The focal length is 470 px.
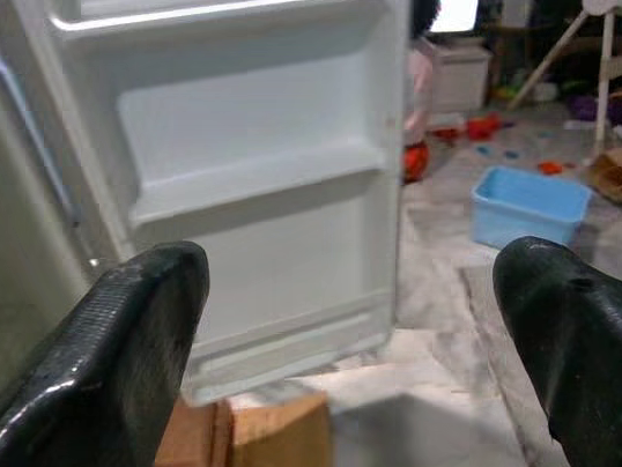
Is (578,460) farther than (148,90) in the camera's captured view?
No

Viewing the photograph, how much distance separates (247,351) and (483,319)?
0.77 m

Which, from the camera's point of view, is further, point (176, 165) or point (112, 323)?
point (176, 165)

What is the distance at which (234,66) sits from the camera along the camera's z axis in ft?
1.54

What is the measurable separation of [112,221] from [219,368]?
0.27 m

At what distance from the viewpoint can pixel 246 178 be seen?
1.693 feet

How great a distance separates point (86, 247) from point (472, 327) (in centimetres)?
96.5

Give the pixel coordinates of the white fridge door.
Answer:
(239, 136)

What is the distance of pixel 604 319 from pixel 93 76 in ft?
1.53

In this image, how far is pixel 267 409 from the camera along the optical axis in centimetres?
101.4

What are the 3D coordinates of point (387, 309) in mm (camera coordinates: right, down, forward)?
(115, 113, 696)

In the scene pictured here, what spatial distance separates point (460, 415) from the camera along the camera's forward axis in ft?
3.24

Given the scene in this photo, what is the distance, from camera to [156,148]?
0.49 meters

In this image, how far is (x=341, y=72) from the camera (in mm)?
514

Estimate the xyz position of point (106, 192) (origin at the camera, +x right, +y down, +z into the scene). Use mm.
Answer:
(-200, -40, 467)

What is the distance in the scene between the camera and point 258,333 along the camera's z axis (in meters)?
0.64

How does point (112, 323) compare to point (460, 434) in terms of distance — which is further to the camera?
point (460, 434)

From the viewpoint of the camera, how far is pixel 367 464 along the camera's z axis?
36.02 inches
